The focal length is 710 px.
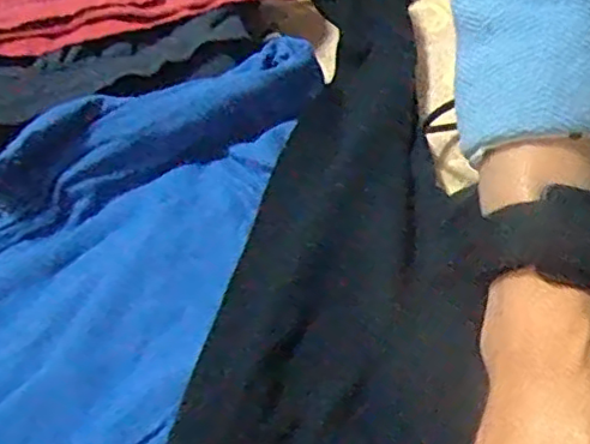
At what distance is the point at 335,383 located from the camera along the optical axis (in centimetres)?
34.1

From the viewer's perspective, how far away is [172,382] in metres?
0.371

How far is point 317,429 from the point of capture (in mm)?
330

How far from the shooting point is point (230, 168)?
470 mm

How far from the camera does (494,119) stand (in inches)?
9.76

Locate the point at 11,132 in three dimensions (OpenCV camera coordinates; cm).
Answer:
(-16.1, -5.4, 45.0)

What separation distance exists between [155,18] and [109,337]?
240 millimetres

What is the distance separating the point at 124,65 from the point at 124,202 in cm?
9.8

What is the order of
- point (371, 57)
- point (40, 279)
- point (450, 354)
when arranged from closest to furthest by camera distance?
point (450, 354) → point (40, 279) → point (371, 57)

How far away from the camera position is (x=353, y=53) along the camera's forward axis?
51.7cm

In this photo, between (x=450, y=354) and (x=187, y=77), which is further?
(x=187, y=77)

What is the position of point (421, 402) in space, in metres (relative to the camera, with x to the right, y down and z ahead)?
(0.058, 0.081, 0.325)

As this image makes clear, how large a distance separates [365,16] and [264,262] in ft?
0.763

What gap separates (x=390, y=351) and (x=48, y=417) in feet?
0.541

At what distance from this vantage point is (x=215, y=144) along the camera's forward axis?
1.565 ft

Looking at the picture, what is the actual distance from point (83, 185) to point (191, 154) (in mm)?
65

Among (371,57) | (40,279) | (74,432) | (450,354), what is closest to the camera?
(450,354)

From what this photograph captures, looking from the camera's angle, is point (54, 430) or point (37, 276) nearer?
point (54, 430)

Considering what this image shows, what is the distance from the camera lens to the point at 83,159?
46.4 centimetres

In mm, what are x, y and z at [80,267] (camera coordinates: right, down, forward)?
(-118, 24, 441)

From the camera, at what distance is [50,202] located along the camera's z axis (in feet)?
1.505

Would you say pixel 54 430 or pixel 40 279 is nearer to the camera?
pixel 54 430

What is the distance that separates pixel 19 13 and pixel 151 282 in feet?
0.759
